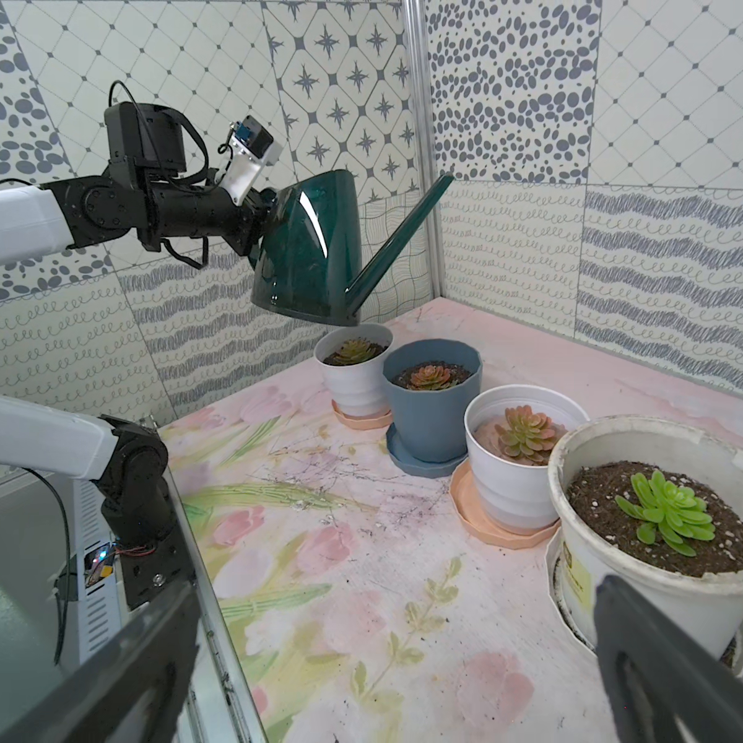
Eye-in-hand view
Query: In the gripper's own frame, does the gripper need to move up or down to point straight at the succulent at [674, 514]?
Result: Down.
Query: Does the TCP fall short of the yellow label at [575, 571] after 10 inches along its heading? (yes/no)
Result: No.
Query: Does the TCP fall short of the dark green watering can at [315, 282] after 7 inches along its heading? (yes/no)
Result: Yes.
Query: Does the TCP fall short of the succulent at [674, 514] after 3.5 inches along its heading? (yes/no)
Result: Yes.
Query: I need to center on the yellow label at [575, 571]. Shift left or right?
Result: Right.
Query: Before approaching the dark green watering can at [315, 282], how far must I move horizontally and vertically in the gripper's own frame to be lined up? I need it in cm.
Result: Left 8.9 centimeters, down 4.7 centimeters.
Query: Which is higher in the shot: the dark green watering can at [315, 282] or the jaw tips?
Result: The dark green watering can at [315, 282].
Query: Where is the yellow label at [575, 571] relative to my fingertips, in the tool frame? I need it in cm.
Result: Right 15.5 centimeters, down 21.5 centimeters, forward 18.0 centimeters.
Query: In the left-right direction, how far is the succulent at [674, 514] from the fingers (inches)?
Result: Right 8.5 inches.
